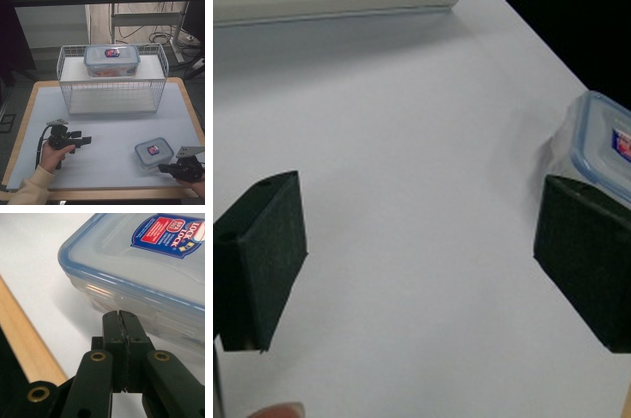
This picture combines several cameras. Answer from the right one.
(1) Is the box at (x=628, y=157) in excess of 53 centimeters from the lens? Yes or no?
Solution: no
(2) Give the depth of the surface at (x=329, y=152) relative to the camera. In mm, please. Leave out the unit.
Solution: 209
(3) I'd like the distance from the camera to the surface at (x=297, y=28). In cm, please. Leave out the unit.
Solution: 24.9
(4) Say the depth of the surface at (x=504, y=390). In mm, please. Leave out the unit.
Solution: 191
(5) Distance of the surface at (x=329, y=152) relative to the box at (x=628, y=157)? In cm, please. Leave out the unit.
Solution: 21.6
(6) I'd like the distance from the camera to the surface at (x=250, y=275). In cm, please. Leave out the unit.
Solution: 7.3
